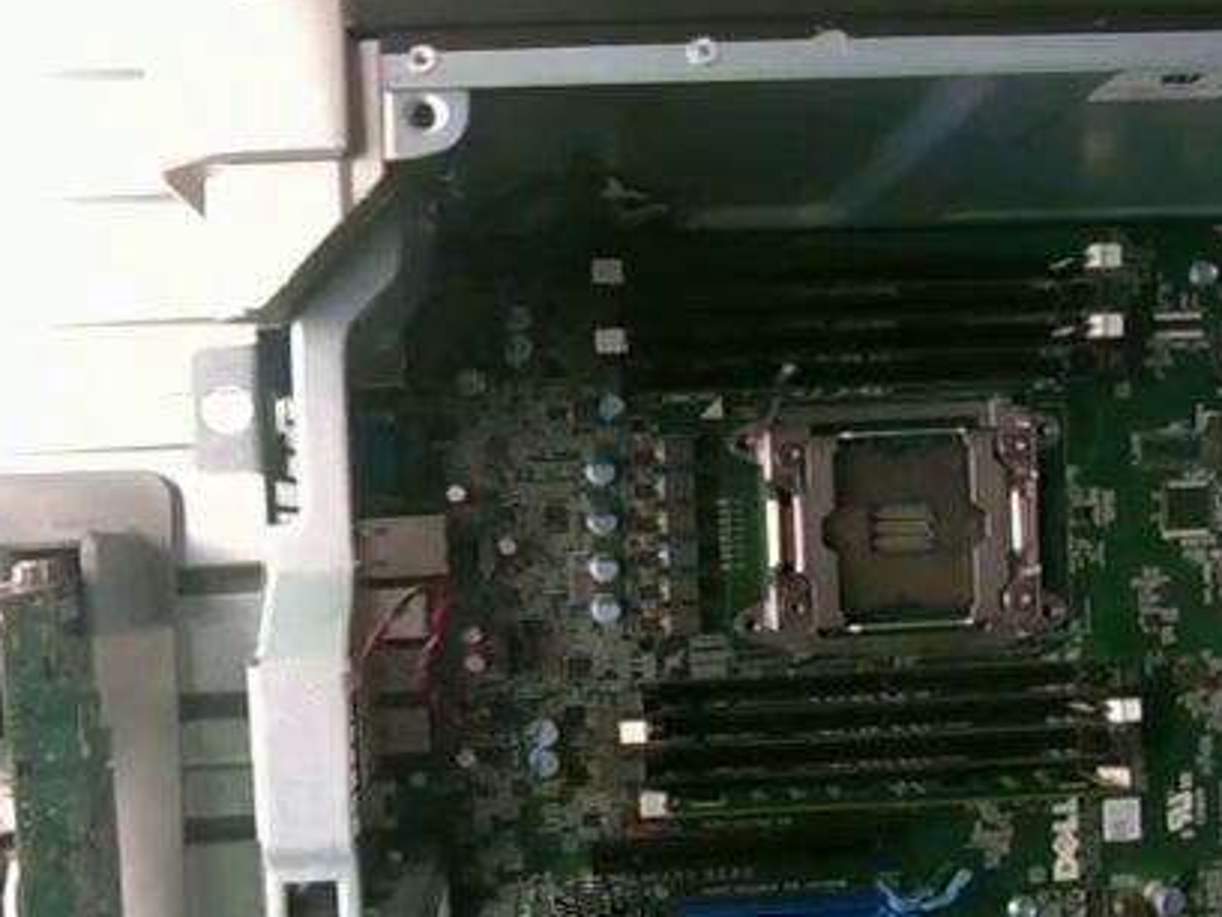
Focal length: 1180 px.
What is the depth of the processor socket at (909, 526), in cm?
36.4
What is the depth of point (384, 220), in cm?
22.1
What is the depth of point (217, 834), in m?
0.378
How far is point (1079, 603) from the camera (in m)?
0.366
